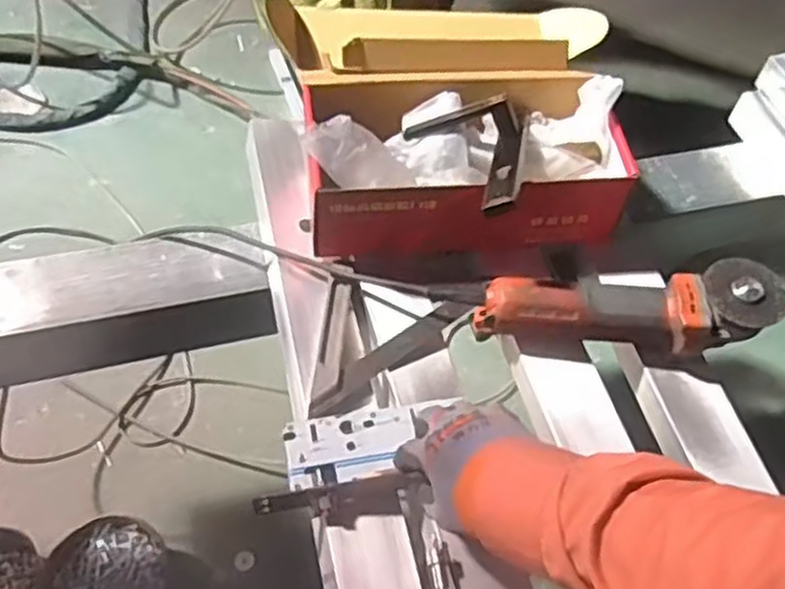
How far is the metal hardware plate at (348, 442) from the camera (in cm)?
69.4
